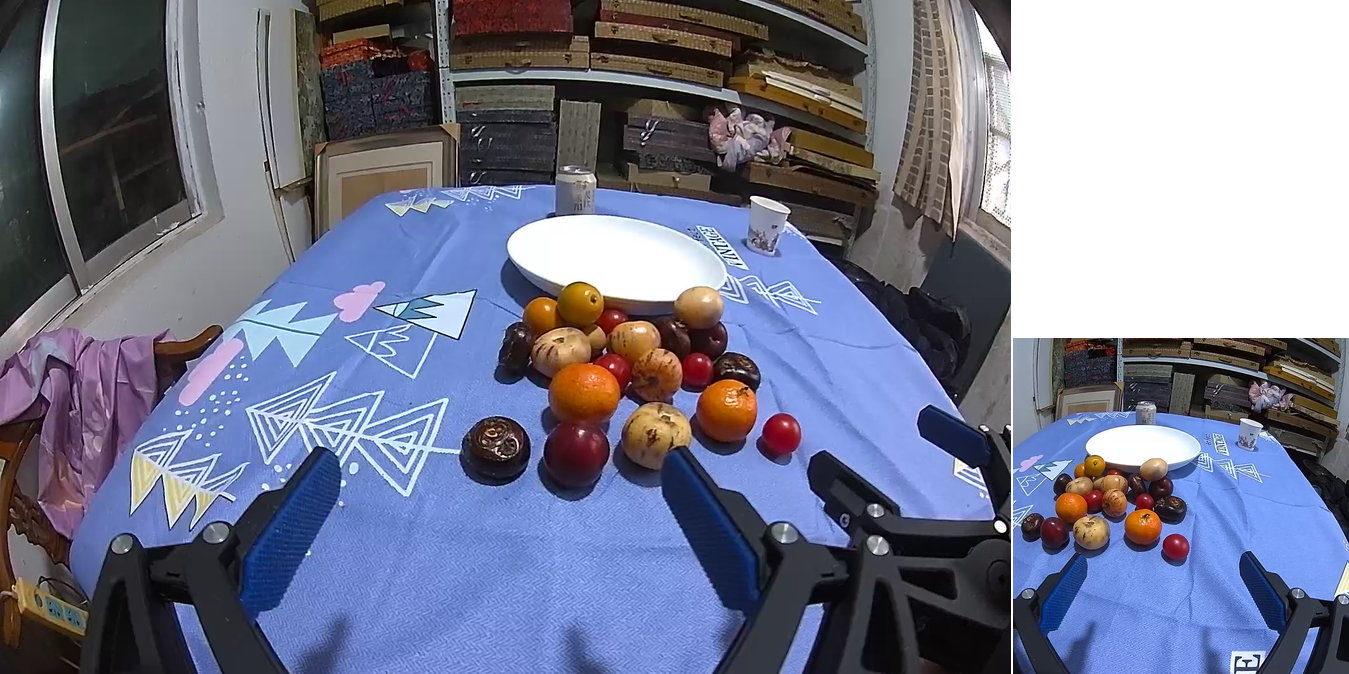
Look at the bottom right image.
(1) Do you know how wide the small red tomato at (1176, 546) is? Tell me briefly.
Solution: Best guess: 3.2 cm.
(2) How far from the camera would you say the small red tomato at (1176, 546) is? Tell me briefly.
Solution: 21.0 cm, roughly.
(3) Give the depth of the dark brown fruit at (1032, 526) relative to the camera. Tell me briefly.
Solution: Depth: 21.4 cm.
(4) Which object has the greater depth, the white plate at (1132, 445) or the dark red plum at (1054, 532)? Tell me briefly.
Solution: I think the white plate.
